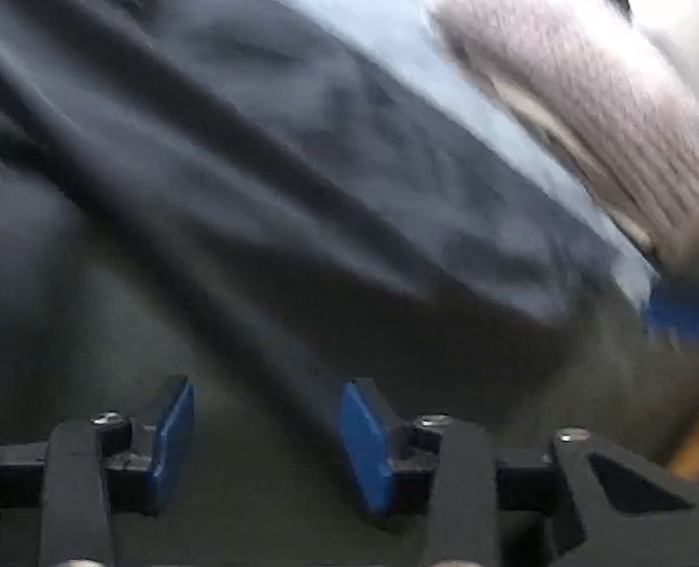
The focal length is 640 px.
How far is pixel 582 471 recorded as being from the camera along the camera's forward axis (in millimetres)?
86

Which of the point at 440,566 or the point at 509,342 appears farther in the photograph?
the point at 509,342

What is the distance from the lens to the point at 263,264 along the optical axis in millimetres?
241

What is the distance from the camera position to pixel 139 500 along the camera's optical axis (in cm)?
9.4

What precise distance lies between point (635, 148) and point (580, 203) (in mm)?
72

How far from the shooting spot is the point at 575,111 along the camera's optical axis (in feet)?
1.63

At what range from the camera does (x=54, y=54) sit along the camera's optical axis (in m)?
0.26

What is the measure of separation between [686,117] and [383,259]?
351 millimetres

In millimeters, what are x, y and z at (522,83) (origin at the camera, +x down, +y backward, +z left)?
(-171, -524, -154)

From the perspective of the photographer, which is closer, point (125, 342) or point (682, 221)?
point (125, 342)

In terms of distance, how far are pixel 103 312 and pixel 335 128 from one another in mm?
184

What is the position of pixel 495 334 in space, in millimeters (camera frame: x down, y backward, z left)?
(25, -301, -70)

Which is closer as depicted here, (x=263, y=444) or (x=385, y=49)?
(x=263, y=444)

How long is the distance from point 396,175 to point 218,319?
15.2 centimetres

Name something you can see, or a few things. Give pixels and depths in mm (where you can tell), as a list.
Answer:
- folded grey knit (591, 92): 486 mm
- dark garment (58, 101)

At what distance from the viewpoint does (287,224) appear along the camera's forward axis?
0.26 m

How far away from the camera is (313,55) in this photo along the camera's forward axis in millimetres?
393

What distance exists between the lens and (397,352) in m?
0.26
